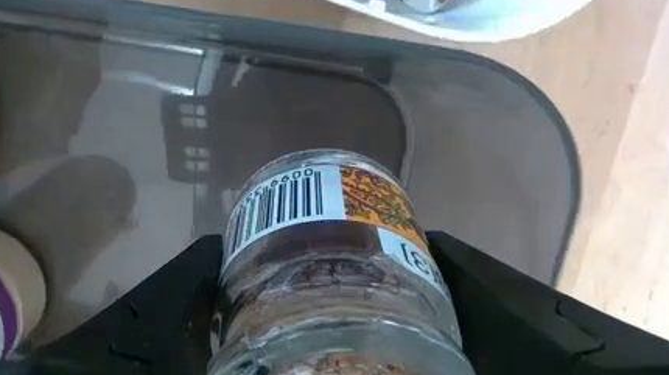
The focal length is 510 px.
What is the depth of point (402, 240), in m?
0.08
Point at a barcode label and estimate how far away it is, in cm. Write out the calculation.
Pixel: (296, 198)
Edges: (226, 231), (340, 184)
Size in the image = sqrt((340 - 226)**2 + (231 - 184)**2) = 123 px
Real size ~ 2.4 cm
Distance from the camera = focal length * real size / size in the image = 510 * 2.4 / 123 = 10.0 cm
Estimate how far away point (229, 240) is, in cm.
9.7
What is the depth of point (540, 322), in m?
0.07
